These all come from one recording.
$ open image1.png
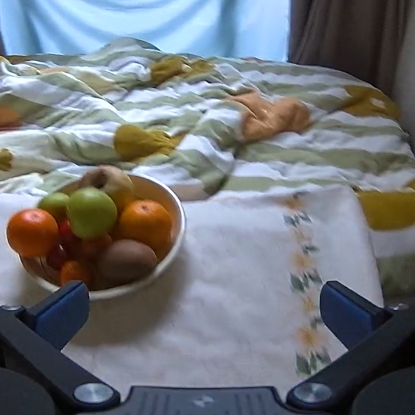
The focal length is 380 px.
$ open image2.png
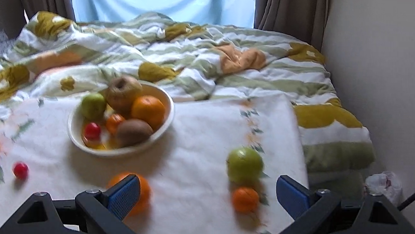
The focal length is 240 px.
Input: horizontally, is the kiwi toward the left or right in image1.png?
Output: left
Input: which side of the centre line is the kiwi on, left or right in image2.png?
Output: left
